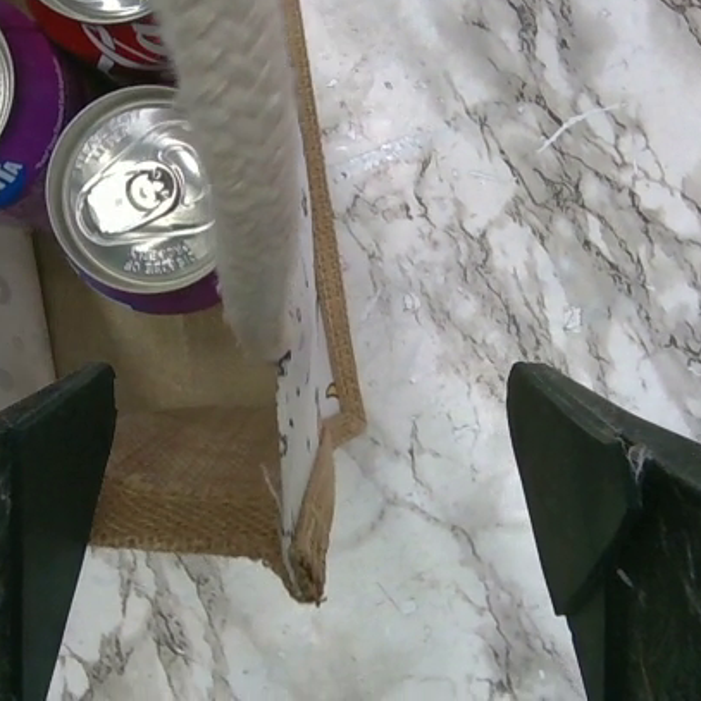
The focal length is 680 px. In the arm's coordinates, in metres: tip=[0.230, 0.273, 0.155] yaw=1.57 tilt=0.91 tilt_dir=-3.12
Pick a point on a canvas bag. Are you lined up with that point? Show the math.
Canvas bag: pixel (195, 495)
Going straight down, the gripper lands at: (311, 374)
Gap right in the image ≈ -0.027 m
Gap up in the image ≈ -0.027 m
Image right, in the arm's axes = (cos(yaw), sin(yaw)) = (cos(1.57), sin(1.57)) = (0.001, 1.000)
Image up, in the arm's axes = (-sin(yaw), cos(yaw)) = (-1.000, 0.001)
Move = gap right × image right + gap up × image up = -0.027 × (0.001, 1.000) + (-0.027) × (-1.000, 0.001) = (0.027, -0.027) m
Goal = tip + move = (0.230, 0.273) + (0.027, -0.027) = (0.257, 0.246) m
Distance to move = √(0.027² + (-0.027)²) = 0.038 m
Lined up (within 0.02 m)? 0.038 ≥ 0.02, so no
